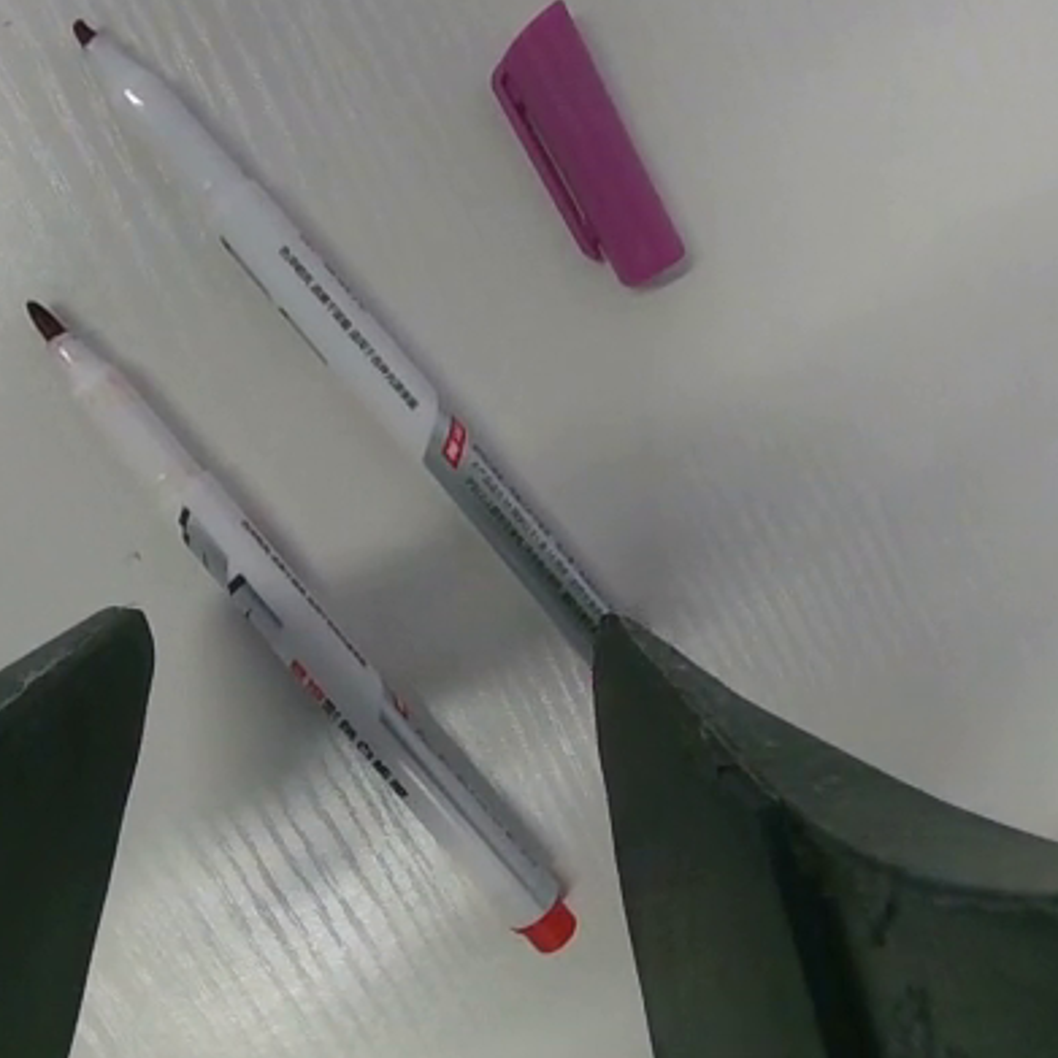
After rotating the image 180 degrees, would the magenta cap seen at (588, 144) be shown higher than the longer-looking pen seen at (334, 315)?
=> no
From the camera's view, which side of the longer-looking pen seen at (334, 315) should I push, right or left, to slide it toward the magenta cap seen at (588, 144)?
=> left
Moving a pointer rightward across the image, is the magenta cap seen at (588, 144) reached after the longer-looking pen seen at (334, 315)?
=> yes
